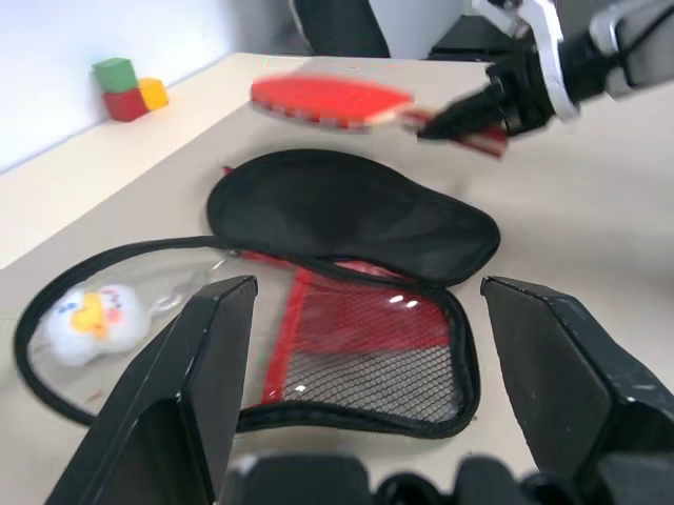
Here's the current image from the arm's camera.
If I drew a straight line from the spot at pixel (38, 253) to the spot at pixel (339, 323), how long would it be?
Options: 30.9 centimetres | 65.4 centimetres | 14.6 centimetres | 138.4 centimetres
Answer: 30.9 centimetres
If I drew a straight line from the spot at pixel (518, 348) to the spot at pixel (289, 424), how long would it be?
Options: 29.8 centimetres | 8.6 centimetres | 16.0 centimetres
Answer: 16.0 centimetres
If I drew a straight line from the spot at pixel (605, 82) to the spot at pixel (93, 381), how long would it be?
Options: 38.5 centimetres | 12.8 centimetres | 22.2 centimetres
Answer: 38.5 centimetres
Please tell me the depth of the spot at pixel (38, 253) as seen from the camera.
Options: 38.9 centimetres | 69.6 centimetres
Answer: 38.9 centimetres
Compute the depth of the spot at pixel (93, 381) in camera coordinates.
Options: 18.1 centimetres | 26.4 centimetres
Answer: 26.4 centimetres
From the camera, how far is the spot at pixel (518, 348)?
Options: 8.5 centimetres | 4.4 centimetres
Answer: 8.5 centimetres
